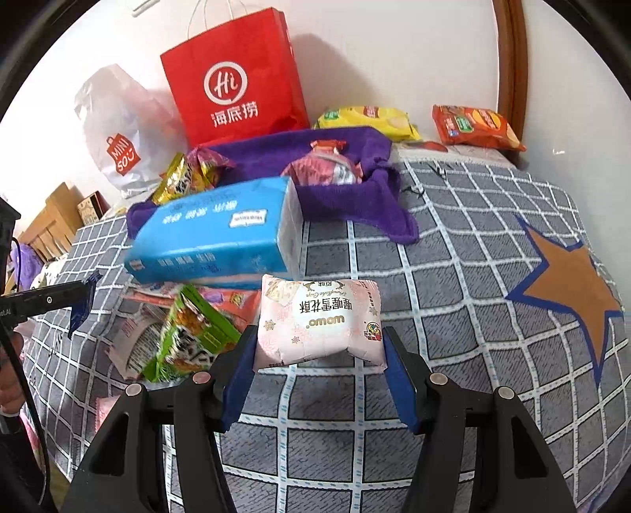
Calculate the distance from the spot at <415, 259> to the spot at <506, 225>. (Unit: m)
I'd say 0.12 metres.
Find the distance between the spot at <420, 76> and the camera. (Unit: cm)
The camera is 36 centimetres from the spot at <420, 76>.
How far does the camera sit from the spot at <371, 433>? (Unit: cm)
Estimated at 11 centimetres.
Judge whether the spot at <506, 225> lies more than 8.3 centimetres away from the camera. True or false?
true
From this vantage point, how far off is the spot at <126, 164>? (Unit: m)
The spot at <126, 164> sits about 0.36 metres away.
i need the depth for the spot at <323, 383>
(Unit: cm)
Looks like 14 centimetres.
